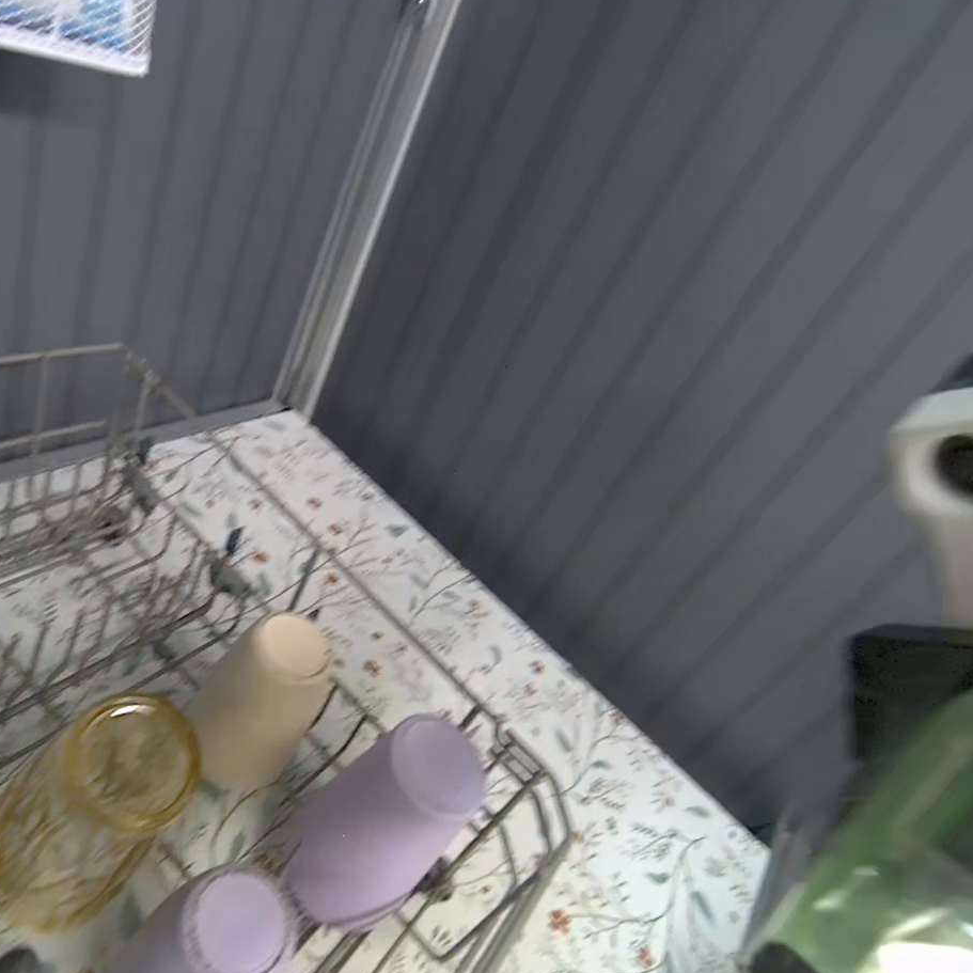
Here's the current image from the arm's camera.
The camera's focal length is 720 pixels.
- Any idea how wide the beige cup at pixel (255, 707) is in cm? Format: JSON
- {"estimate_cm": 7}
- Distance, the smaller-looking lilac cup at pixel (376, 828) to the beige cup at pixel (255, 707) in cm? Format: JSON
- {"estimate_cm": 10}
- Give an estimate of the overall length of the beige cup at pixel (255, 707). Use cm. Format: JSON
- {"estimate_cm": 12}
- What depth would a depth sensor at the camera report for the beige cup at pixel (255, 707) in cm? Format: JSON
- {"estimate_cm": 43}
- How far away does the smaller-looking lilac cup at pixel (376, 828) sit from the point where this was shot in cm? Format: JSON
- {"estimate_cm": 39}
